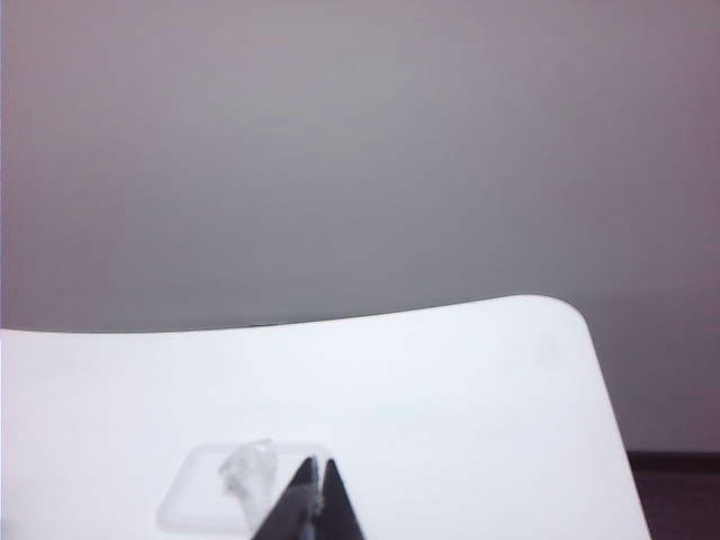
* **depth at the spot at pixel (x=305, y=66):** 71 centimetres
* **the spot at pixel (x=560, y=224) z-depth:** 76 centimetres
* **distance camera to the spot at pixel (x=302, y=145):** 78 centimetres
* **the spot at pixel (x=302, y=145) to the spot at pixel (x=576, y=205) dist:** 41 centimetres
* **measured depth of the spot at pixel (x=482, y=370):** 41 centimetres
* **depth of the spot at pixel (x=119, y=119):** 82 centimetres
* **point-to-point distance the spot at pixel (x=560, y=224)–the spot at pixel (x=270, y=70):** 48 centimetres
